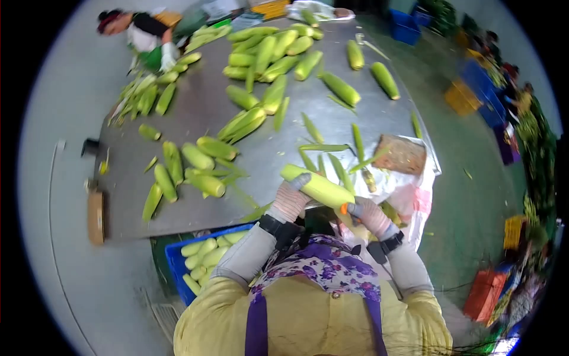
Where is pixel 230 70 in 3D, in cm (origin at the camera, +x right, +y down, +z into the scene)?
(-29.2, -52.7, 71.7)

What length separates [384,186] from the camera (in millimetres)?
592

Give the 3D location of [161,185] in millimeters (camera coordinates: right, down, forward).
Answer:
(-598, 21, 680)

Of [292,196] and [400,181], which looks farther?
[400,181]

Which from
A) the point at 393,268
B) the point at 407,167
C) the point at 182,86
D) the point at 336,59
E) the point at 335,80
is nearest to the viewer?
the point at 393,268

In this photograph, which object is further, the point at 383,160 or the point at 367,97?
the point at 367,97

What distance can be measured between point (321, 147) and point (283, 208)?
1.094ft

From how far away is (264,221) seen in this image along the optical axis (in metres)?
0.410

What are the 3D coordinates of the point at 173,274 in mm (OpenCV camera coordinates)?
(-650, 517, 747)

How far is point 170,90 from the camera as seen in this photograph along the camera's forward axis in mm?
785

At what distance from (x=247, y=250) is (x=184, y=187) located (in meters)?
0.505

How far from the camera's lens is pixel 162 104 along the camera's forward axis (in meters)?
0.762

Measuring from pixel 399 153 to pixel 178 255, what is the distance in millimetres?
1146

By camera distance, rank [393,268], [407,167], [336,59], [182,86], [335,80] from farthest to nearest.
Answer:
[182,86], [336,59], [335,80], [407,167], [393,268]

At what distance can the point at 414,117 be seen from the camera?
0.626m

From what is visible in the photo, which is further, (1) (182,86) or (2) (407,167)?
(1) (182,86)

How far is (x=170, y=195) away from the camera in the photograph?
0.686 m

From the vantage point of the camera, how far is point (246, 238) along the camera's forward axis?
0.400 metres

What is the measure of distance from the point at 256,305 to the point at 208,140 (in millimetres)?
649

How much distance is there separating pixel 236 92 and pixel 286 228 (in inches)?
25.54

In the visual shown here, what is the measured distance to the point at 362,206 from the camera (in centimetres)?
41.5

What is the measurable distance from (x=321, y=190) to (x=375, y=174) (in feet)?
0.956

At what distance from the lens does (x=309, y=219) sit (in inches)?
52.22
